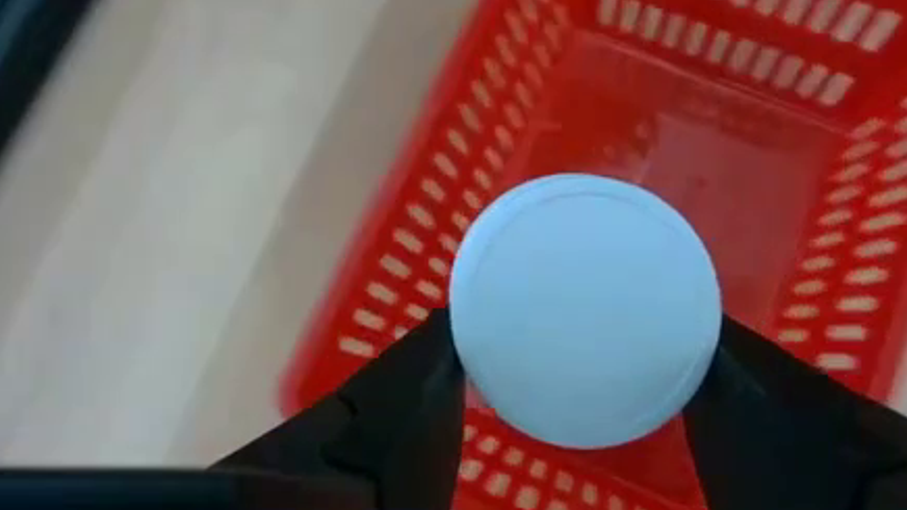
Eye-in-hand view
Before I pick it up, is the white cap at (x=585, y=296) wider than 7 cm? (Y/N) N
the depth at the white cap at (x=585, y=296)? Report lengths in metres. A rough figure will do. ~0.08 m
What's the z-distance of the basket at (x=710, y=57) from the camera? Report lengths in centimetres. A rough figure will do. ~20 cm
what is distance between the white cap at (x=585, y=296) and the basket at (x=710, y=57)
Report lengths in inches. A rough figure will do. ~5 in
